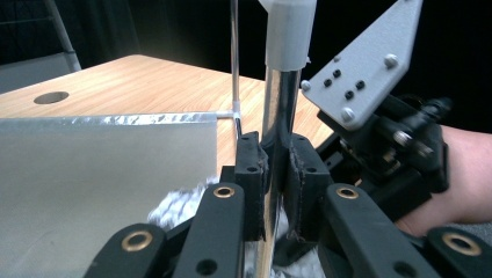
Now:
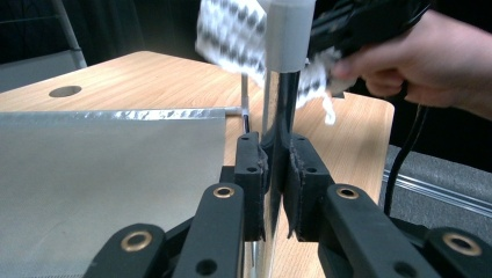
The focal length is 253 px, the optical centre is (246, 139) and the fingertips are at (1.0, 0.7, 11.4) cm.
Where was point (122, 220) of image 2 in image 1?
[114, 228]
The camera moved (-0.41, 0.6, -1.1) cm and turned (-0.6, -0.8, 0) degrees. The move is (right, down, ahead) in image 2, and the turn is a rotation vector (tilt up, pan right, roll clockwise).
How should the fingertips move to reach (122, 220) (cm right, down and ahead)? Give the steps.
Match in image 1: (114, 228)
Lens distortion: small
Without the rotation = (114, 228) rotated by (0.6, 0.8, 0) degrees = (119, 224)
Parallax in y = 224 - 220 = 4 px, too small to triangulate
Depth by eye ≈ 22.5 cm
Right of the camera = (x - centre x) * depth / focal length = (122 - 246) * 22.5 / 253 = -11.0 cm
Down from the camera = (y - centre y) * depth / focal length = (220 - 139) * 22.5 / 253 = 7.2 cm
From the fingertips = (right, down, depth) - fingertips = (-11.0, 7.2, 22.5) - (1.0, 0.7, 11.4) = (-12.0, 6.5, 11.1) cm
Between the fingers? no
